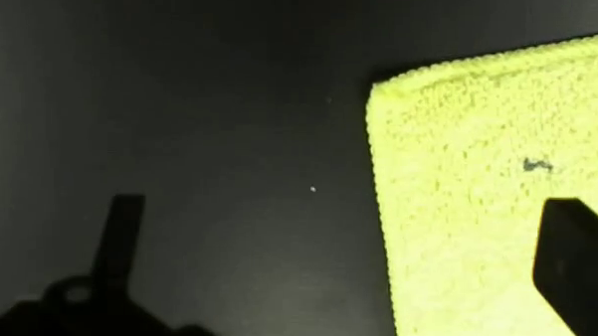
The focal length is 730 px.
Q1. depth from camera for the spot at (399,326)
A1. 25.2 cm

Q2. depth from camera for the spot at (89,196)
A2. 22.4 cm

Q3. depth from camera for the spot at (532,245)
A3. 24.3 cm

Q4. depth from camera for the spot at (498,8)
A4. 21.2 cm

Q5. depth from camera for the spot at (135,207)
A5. 14.7 cm

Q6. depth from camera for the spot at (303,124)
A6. 22.1 cm

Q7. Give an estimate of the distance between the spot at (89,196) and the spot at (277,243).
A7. 6.2 cm

